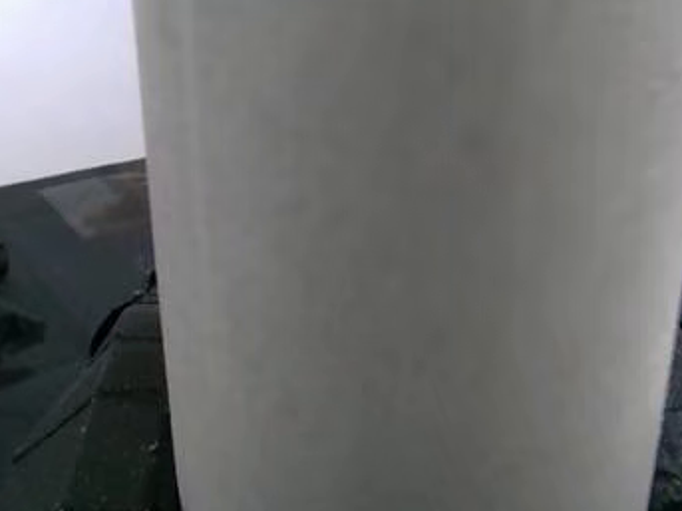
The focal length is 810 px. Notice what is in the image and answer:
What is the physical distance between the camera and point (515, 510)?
0.055 metres

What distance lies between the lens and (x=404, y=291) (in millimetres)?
50

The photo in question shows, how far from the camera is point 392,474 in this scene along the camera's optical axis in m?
0.053

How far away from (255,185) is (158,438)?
0.081ft

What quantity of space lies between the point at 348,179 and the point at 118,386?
3.2cm

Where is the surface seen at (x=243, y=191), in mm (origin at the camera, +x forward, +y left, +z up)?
(52, 6, 4)

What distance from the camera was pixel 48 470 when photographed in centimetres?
6.3

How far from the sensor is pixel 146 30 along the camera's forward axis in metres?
0.054

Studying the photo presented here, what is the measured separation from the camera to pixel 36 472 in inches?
2.51

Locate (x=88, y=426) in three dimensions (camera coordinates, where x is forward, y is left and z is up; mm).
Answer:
(66, 21, -14)

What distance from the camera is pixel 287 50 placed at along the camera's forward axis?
1.91 inches

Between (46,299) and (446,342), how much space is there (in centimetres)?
31.4

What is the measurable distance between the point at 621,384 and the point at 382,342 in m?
0.017

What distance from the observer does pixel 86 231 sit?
0.391 metres

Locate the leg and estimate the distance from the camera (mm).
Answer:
(418, 181), 50 mm
